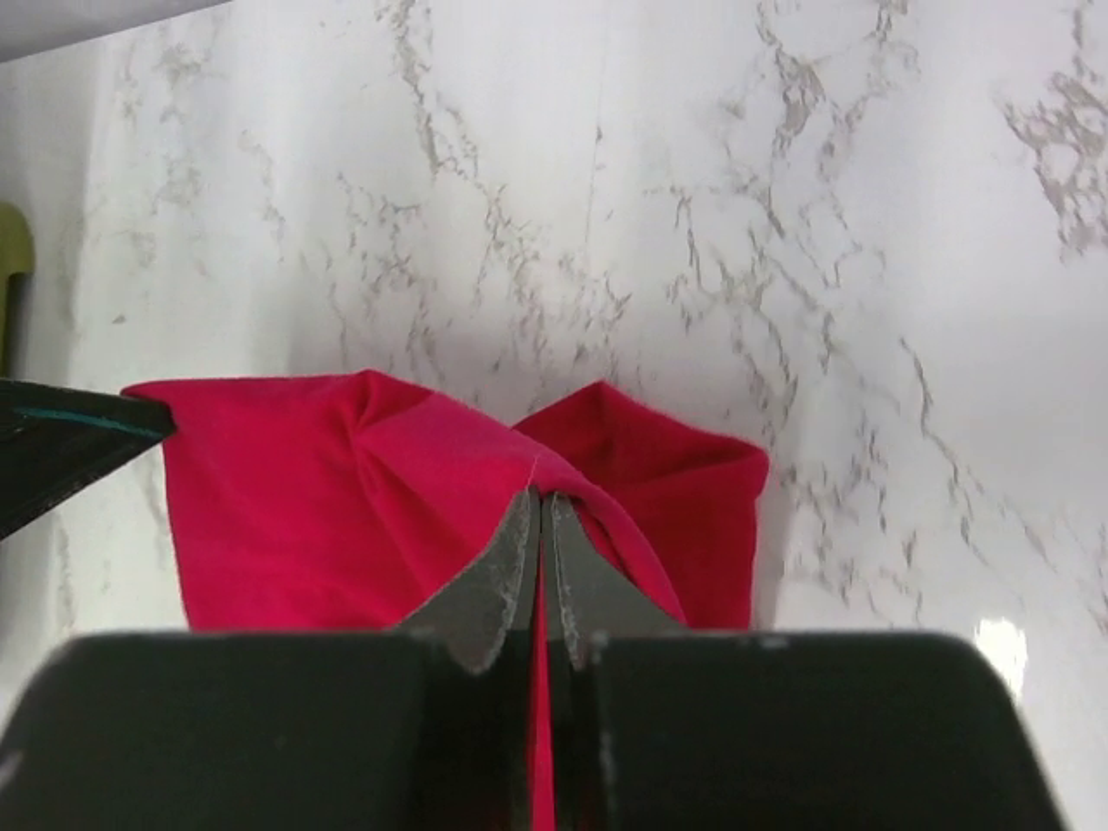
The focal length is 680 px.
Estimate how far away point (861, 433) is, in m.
0.21
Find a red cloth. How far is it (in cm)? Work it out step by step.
Location: (333, 497)
Edges: (169, 501), (756, 498)
Span in pixels = √((756 − 169)² + (501 − 498)²) = 587 px
Physical span ≈ 20.5 cm
Depth = focal length × physical span ÷ span in pixels = 680 × 20.5 ÷ 587 = 23.7 cm
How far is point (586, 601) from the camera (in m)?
0.09
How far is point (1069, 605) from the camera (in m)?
0.18
